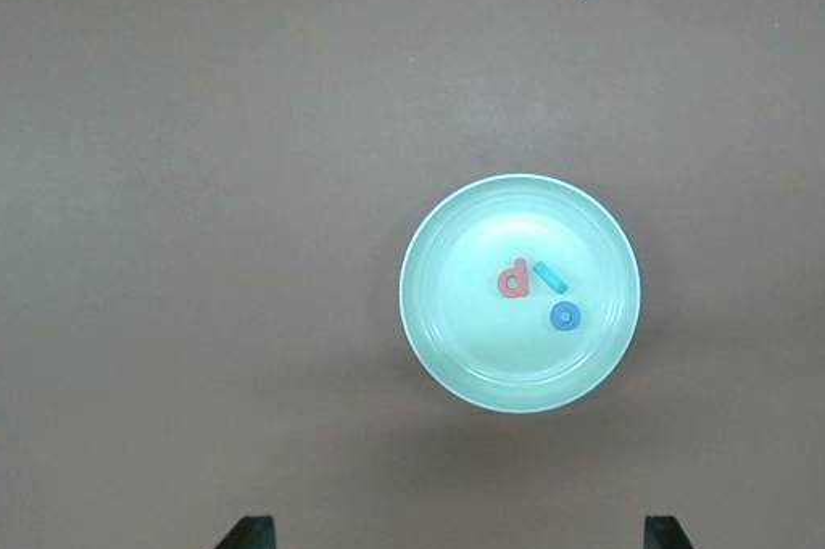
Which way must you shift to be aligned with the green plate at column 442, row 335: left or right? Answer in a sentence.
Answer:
I'm going with left.
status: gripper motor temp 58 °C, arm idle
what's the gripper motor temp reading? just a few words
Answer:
58 °C
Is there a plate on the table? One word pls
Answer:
Yes
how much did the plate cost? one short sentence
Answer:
I can't tell the plate's price from a photo.
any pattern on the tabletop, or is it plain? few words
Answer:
Plain, no obvious pattern
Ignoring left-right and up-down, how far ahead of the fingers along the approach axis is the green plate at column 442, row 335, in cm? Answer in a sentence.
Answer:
That'd be 36.4cm.
